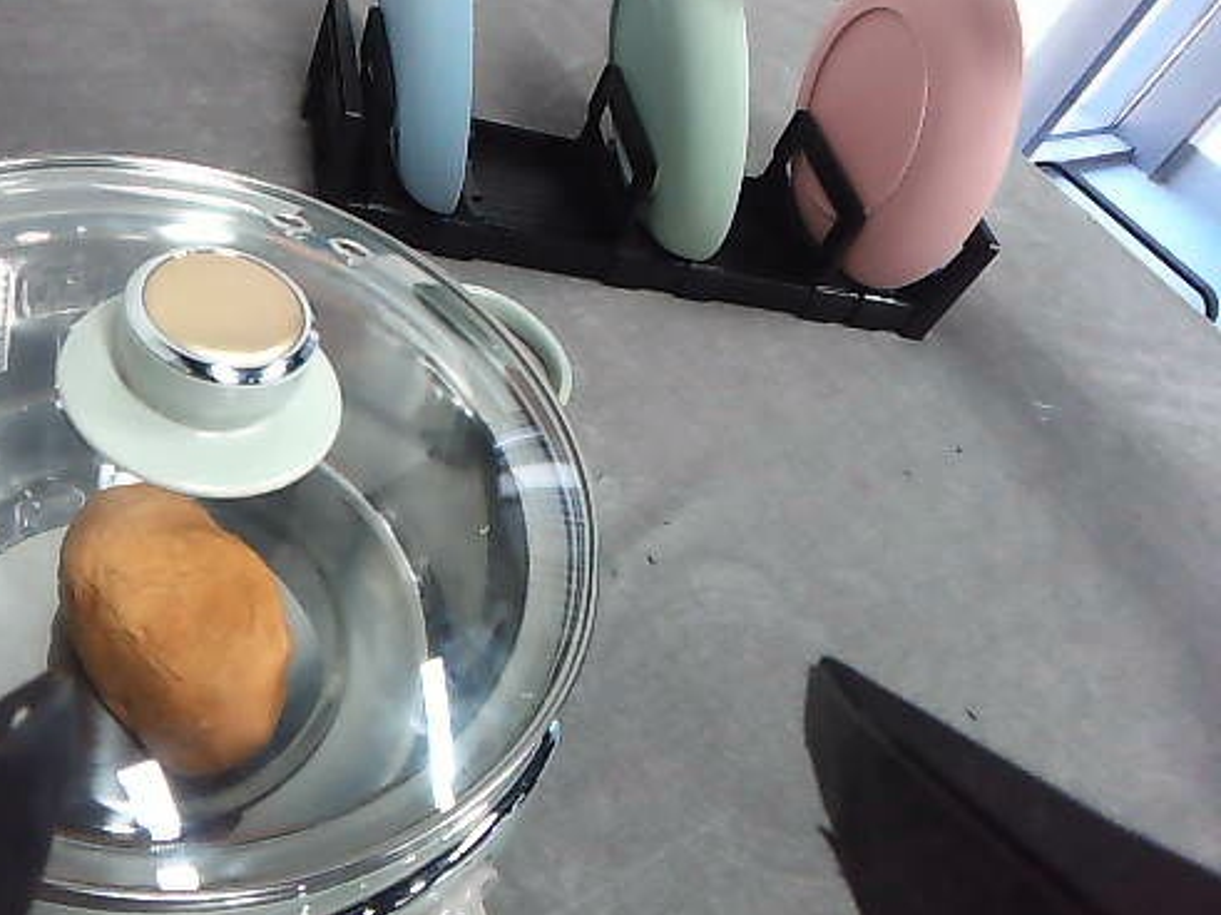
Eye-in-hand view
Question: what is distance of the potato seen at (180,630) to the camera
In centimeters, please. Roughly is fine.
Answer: The depth is 32 cm.

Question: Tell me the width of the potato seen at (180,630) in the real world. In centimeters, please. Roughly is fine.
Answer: Around 6 cm across.

